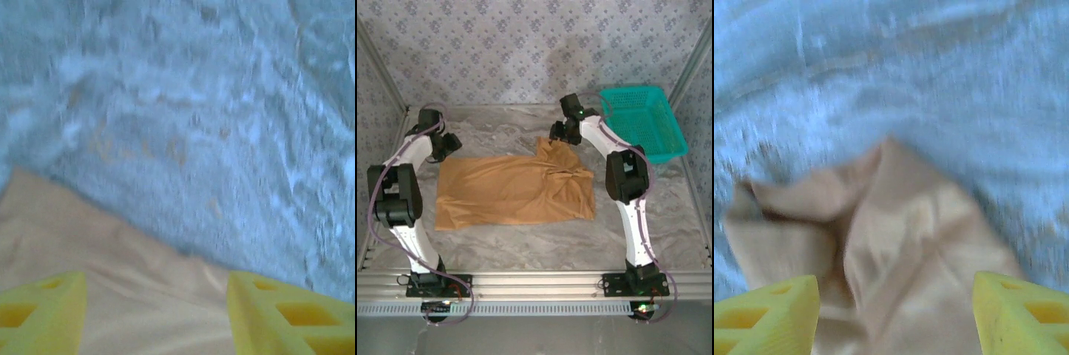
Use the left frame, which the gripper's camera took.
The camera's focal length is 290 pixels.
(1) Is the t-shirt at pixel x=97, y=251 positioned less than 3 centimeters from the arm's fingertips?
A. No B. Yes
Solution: A
